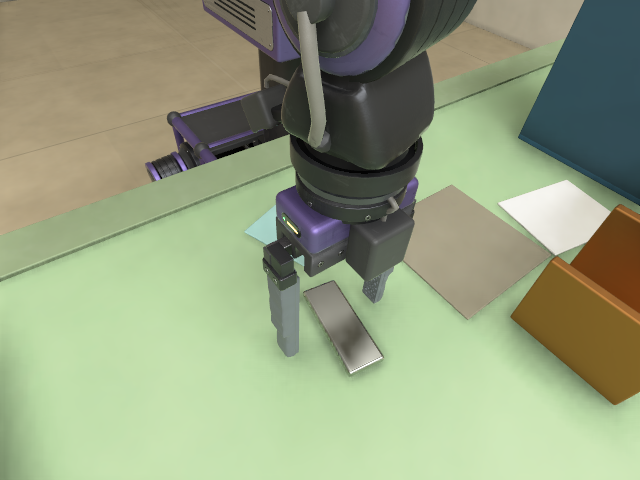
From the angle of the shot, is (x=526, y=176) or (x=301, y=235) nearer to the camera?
(x=301, y=235)

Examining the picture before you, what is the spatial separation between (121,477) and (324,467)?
13.7 cm

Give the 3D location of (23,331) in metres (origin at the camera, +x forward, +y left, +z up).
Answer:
(0.331, 0.252, -0.078)

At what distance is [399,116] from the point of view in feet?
0.562

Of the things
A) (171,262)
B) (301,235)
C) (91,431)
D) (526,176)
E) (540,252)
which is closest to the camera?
(301,235)

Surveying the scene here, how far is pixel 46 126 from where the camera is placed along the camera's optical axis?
1.914 m

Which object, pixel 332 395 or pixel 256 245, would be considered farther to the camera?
pixel 256 245

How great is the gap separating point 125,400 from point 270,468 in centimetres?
12.2

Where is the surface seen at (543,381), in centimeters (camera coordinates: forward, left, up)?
(32.4, -18.5, -11.7)

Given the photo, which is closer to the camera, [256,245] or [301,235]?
[301,235]

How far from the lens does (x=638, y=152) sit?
1.513ft

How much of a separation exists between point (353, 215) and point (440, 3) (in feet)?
0.330

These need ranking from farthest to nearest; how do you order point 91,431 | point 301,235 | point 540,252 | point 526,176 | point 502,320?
point 526,176
point 540,252
point 502,320
point 91,431
point 301,235

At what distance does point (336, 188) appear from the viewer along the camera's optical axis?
0.188 metres

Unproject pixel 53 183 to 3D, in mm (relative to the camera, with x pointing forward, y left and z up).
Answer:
(1636, 1116, 237)

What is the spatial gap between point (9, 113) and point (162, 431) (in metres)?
2.365

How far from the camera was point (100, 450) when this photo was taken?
0.898 feet

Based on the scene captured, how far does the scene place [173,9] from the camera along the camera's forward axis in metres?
3.090

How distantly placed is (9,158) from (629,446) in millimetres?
2221

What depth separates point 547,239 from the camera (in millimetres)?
432

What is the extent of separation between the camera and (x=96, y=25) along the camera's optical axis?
279.6cm

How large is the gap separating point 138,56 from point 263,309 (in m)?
2.700

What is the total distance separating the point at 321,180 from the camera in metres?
0.188
